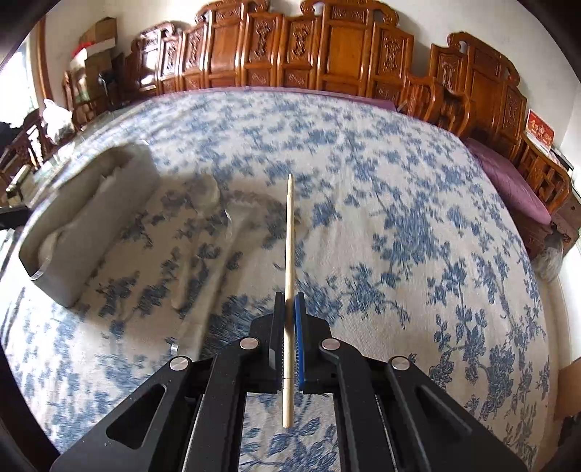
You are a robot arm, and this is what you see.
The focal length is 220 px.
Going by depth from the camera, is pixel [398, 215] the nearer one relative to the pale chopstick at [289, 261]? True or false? false
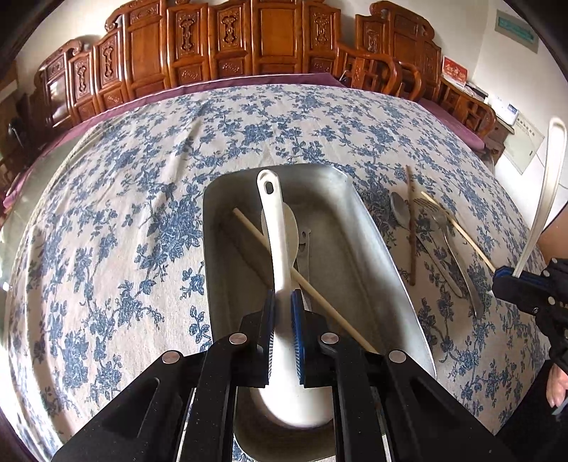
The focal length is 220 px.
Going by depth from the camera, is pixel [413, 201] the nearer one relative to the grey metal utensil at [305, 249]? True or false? false
